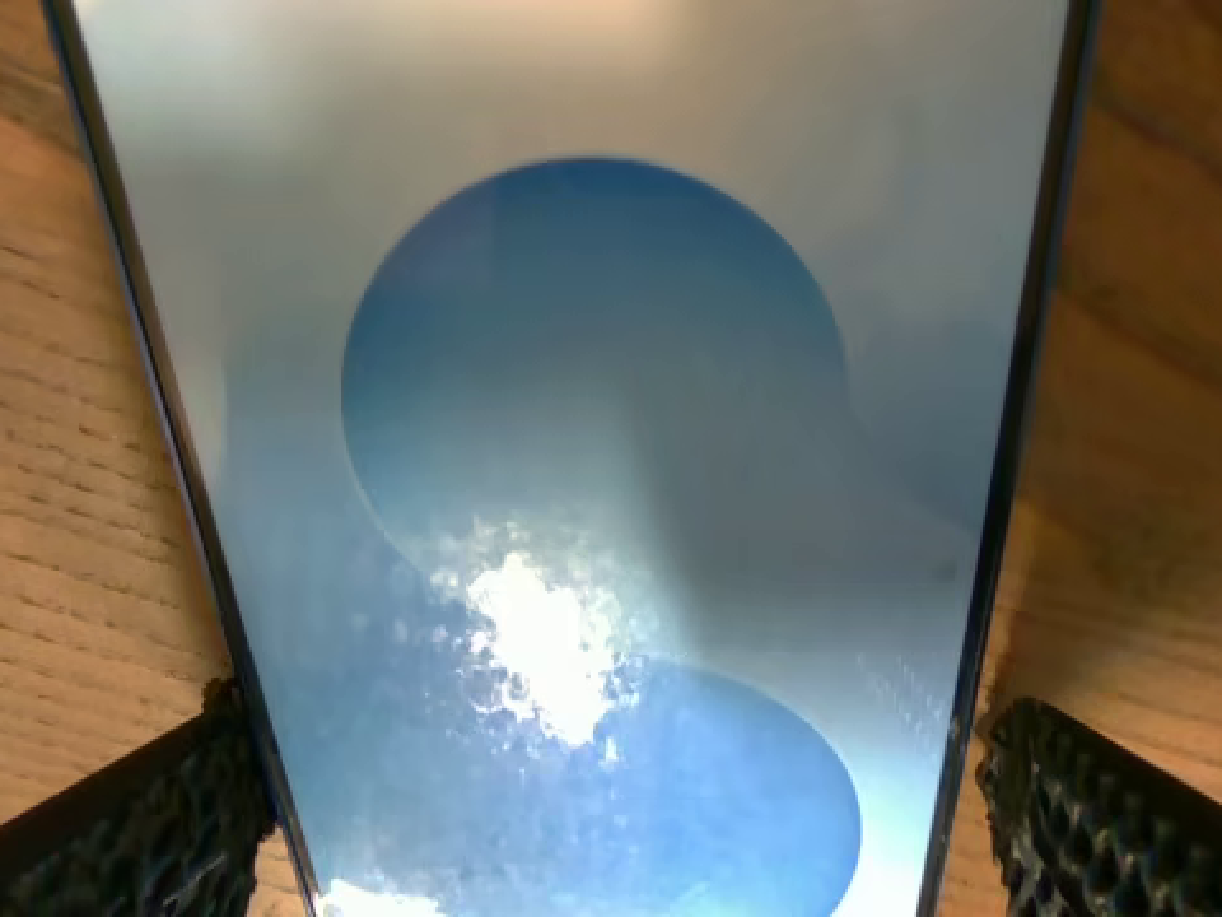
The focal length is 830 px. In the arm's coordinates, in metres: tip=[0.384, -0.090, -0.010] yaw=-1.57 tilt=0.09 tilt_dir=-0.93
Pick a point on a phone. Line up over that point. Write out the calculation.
Phone: pixel (586, 266)
Going straight down, the gripper lands at: (626, 752)
Error right in the image ≈ -0.004 m
Error up in the image ≈ 0.056 m
Image right, in the arm's axes = (cos(yaw), sin(yaw)) = (cos(-1.57), sin(-1.57)) = (0.001, -1.000)
Image up, in the arm's axes = (-sin(yaw), cos(yaw)) = (1.000, 0.001)
Move = error right × image right + error up × image up = -0.004 × (0.001, -1.000) + 0.056 × (1.000, 0.001) = (0.056, 0.004) m
Target = tip + move = (0.384, -0.090) + (0.056, 0.004) = (0.440, -0.086) m
Length of the move = √(0.056² + 0.004²) = 0.056 m
Lined up already (within 0.02 m)? 0.056 ≥ 0.02, so no
